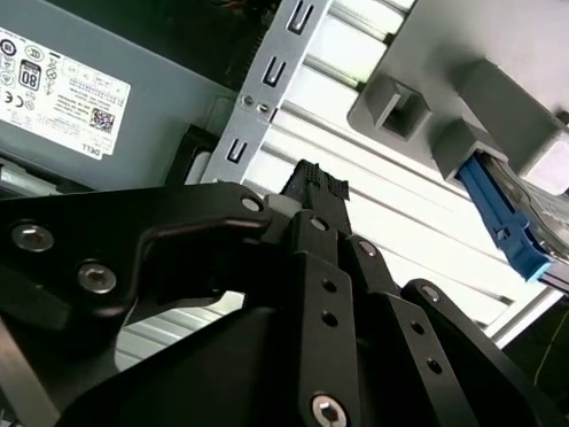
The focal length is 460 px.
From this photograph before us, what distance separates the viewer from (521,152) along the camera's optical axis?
22.9cm

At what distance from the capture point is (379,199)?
1.320 ft

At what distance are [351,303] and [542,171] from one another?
6.90 inches

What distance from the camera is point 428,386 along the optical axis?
76mm

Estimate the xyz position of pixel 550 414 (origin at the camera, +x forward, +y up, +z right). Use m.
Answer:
(0.089, -0.040, 0.053)

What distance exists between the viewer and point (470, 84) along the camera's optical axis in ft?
1.074

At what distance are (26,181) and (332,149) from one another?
0.766 ft

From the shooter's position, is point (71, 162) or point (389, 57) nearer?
point (71, 162)

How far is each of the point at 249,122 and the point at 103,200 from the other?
0.347ft

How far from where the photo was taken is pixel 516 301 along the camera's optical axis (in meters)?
0.457

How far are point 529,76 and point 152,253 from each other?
0.333 m

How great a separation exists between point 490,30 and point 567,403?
1926 millimetres

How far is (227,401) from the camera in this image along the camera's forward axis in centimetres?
6.7

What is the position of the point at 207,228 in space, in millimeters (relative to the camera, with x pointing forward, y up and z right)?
(99, -3, -17)

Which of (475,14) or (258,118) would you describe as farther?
(475,14)

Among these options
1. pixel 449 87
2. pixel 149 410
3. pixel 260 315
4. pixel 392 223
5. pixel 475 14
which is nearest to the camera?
pixel 149 410

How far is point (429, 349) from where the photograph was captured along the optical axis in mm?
88

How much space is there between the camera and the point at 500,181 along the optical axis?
0.981 feet

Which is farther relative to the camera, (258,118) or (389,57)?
(389,57)

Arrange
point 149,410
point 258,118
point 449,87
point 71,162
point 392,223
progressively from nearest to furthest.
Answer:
point 149,410, point 258,118, point 71,162, point 449,87, point 392,223

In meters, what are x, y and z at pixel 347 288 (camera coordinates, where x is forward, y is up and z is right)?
(0.095, -0.016, 0.013)

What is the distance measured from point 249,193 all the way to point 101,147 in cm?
12.6

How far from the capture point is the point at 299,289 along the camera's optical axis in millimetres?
87
